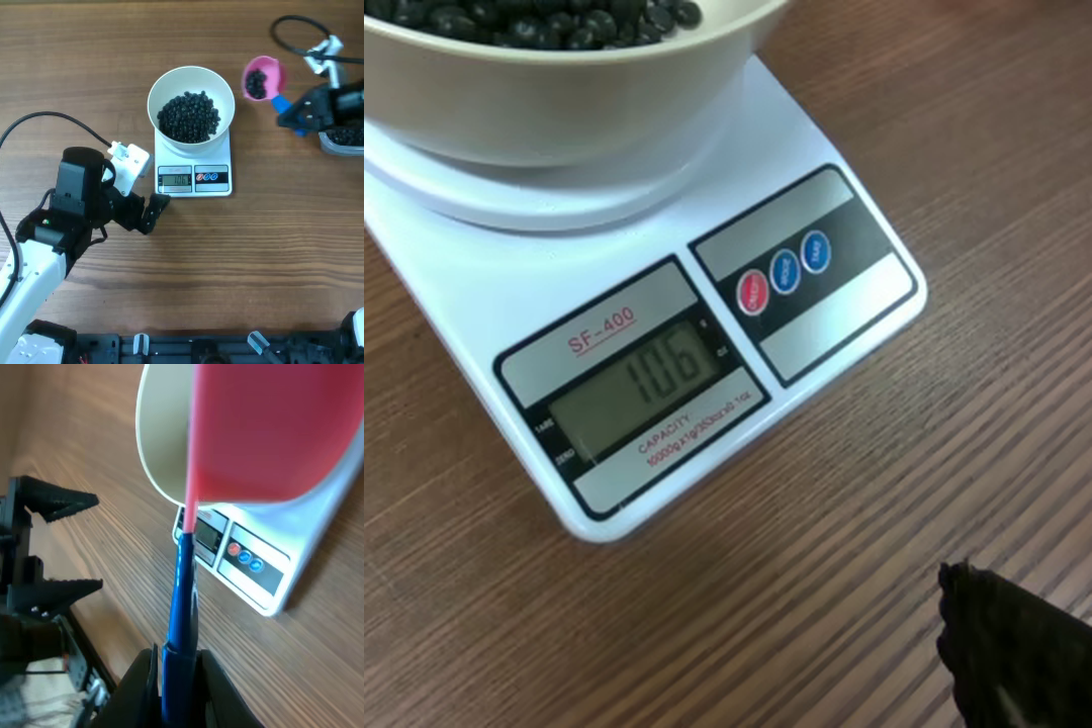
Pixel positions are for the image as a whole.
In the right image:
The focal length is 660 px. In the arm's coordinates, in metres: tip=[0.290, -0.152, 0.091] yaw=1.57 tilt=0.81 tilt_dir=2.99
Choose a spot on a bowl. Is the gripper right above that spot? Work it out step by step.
Bowl: pixel (508, 92)
Going straight down, the gripper lands at: (588, 599)
Gap right in the picture ≈ -0.027 m
Gap up in the picture ≈ 0.096 m
Picture right, in the arm's axes = (cos(yaw), sin(yaw)) = (cos(1.57), sin(1.57)) = (0.001, 1.000)
Picture up, in the arm's axes = (-sin(yaw), cos(yaw)) = (-1.000, 0.001)
Move = gap right × picture right + gap up × picture up = -0.027 × (0.001, 1.000) + 0.096 × (-1.000, 0.001) = (-0.096, -0.027) m
Target = tip + move = (0.290, -0.152) + (-0.096, -0.027) = (0.194, -0.179) m
Distance to move = √((-0.096)² + (-0.027)²) = 0.100 m
Lined up (within 0.02 m)? 0.100 ≥ 0.02, so no
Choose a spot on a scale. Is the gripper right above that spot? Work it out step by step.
Scale: pixel (670, 322)
Going straight down, the gripper lands at: (588, 599)
Gap right in the picture ≈ 0.021 m
Gap up in the picture ≈ 0.081 m
Picture right, in the arm's axes = (cos(yaw), sin(yaw)) = (cos(1.57), sin(1.57)) = (0.001, 1.000)
Picture up, in the arm's axes = (-sin(yaw), cos(yaw)) = (-1.000, 0.001)
Move = gap right × picture right + gap up × picture up = 0.021 × (0.001, 1.000) + 0.081 × (-1.000, 0.001) = (-0.081, 0.021) m
Target = tip + move = (0.290, -0.152) + (-0.081, 0.021) = (0.209, -0.131) m
Distance to move = √((-0.081)² + 0.021²) = 0.084 m
Lined up (within 0.02 m)? 0.084 ≥ 0.02, so no
